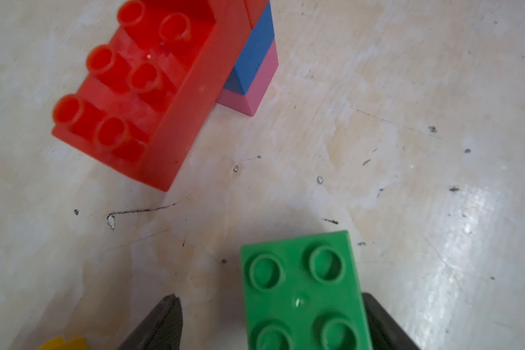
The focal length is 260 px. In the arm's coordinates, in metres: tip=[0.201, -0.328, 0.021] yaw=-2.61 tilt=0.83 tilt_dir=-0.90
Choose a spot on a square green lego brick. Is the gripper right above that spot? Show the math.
Square green lego brick: at (306, 307)
Spot straight below the gripper: (263, 311)
Offset right in the picture ~ 0.016 m
Offset up in the picture ~ 0.005 m
Picture right, in the arm's axes = (cos(yaw), sin(yaw)) = (cos(-2.61), sin(-2.61)) = (-0.862, -0.507)
Picture up, in the arm's axes = (-sin(yaw), cos(yaw)) = (0.507, -0.862)
Move = offset right * picture right + offset up * picture up = 0.016 * (-0.862, -0.507) + 0.005 * (0.507, -0.862) = (-0.011, -0.012) m
New position = tip + move = (0.201, -0.328) + (-0.011, -0.012) = (0.190, -0.340) m
Distance to move = sqrt((-0.011)**2 + (-0.012)**2) = 0.016 m
Lined up (within 0.02 m)? 0.016 < 0.02, so yes
